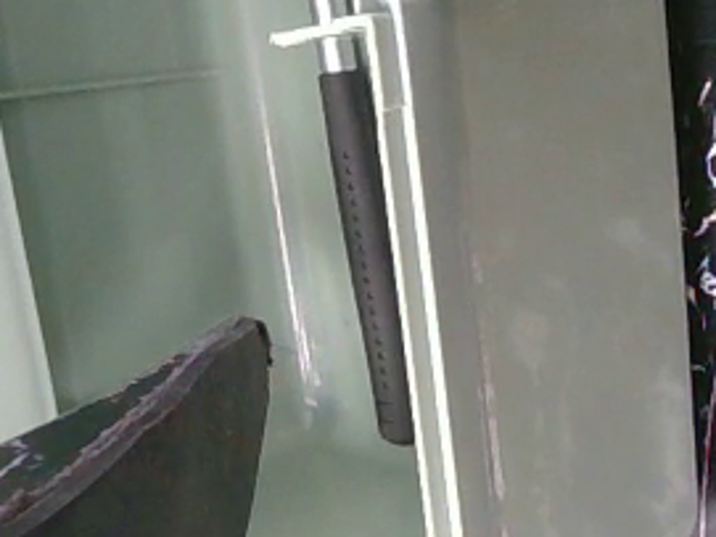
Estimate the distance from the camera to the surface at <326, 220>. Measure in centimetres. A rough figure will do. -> 36
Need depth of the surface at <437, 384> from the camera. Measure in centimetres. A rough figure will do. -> 19
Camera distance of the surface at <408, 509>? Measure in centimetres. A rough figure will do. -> 32
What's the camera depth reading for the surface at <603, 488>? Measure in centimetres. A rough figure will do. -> 24
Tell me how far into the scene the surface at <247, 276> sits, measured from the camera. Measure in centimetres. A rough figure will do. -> 35
